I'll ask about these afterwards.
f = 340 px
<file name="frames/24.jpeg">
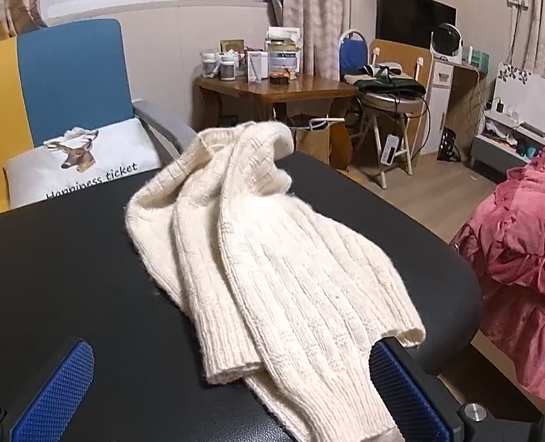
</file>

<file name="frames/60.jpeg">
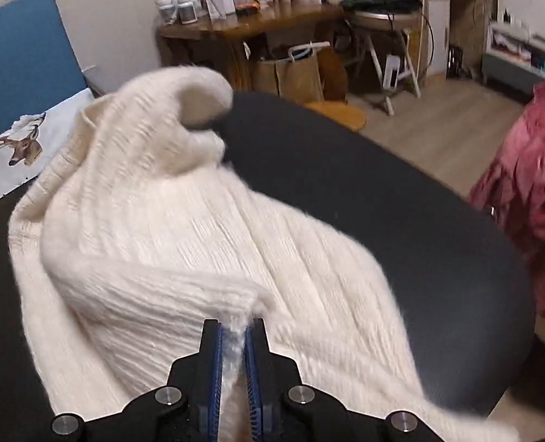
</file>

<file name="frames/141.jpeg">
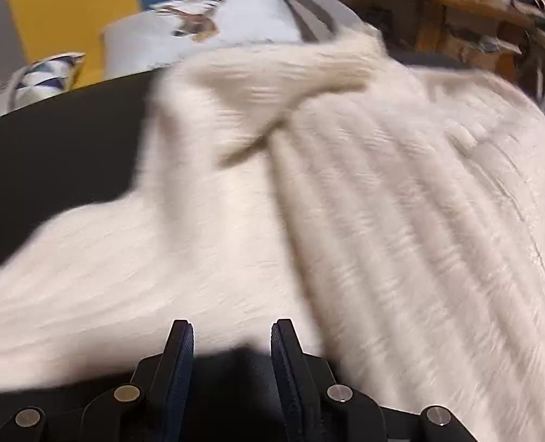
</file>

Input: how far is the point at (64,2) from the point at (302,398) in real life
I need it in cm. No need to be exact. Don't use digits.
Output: one hundred five centimetres
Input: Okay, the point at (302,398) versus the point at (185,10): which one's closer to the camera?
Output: the point at (302,398)
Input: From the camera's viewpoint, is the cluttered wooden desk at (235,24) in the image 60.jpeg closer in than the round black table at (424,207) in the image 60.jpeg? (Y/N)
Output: N
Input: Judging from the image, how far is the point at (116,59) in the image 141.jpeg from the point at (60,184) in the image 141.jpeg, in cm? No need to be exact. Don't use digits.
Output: fifty-six centimetres
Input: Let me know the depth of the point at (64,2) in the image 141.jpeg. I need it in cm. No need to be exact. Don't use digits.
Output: sixty-five centimetres
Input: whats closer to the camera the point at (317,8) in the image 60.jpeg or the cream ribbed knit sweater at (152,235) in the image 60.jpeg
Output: the cream ribbed knit sweater at (152,235) in the image 60.jpeg
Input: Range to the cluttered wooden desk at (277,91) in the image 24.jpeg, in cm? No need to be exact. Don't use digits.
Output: one hundred twelve centimetres
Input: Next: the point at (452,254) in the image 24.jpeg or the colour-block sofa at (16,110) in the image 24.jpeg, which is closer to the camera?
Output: the point at (452,254) in the image 24.jpeg
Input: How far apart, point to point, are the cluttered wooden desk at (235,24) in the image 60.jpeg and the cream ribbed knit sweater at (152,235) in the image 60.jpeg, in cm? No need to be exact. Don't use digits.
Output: eighty-eight centimetres
